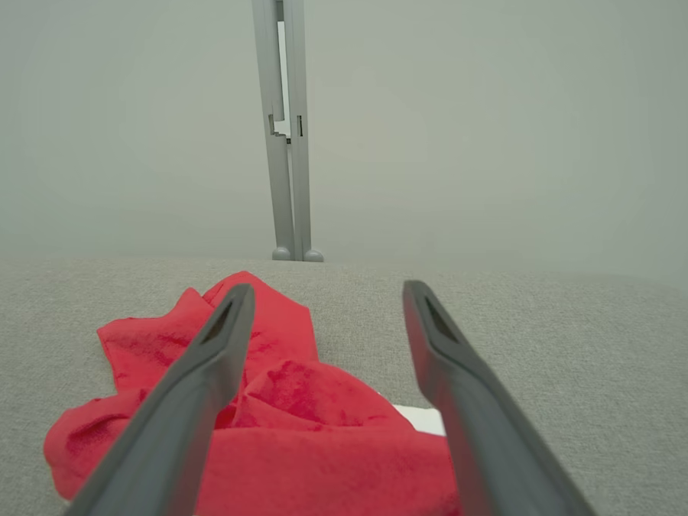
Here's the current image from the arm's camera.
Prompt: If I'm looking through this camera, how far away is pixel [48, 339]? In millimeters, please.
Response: 318

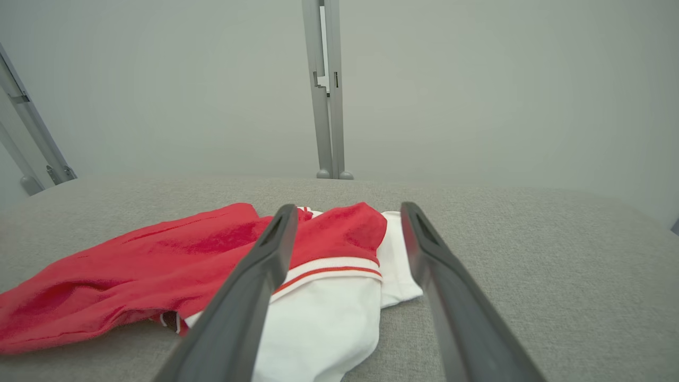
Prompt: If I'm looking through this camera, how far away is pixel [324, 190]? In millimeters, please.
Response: 409

